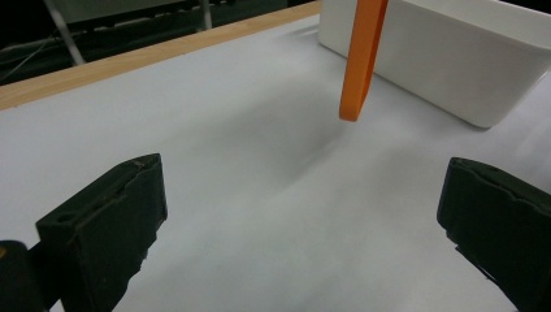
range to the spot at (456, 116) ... 32 cm
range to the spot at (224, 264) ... 19 cm
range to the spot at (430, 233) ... 22 cm
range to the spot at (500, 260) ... 7 cm
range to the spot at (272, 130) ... 29 cm
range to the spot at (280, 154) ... 27 cm
